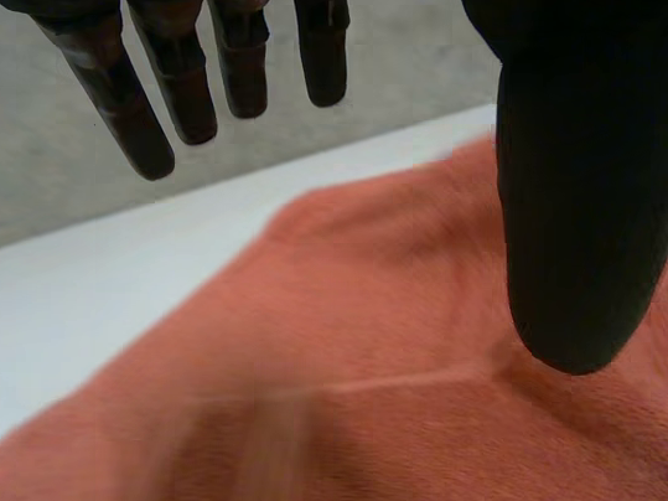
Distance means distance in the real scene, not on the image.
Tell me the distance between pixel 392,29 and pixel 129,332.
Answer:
24.2 inches or so.
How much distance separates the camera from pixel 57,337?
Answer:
The depth is 14.4 inches.
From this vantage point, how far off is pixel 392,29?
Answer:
Looks like 29.6 inches.
